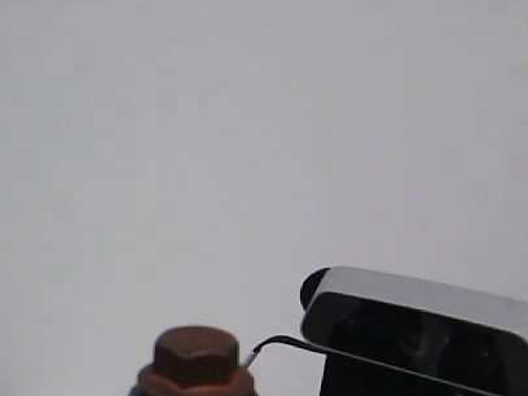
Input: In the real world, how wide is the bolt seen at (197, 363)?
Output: 1.4 cm
